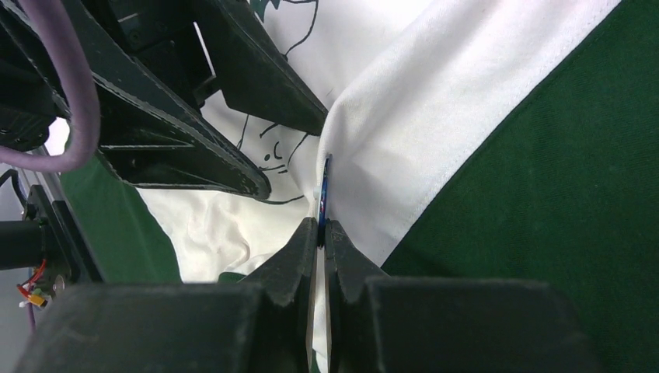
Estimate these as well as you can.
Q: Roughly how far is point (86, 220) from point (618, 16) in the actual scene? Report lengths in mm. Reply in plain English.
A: The distance from point (86, 220) to point (618, 16) is 504 mm.
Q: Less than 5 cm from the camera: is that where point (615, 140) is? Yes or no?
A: no
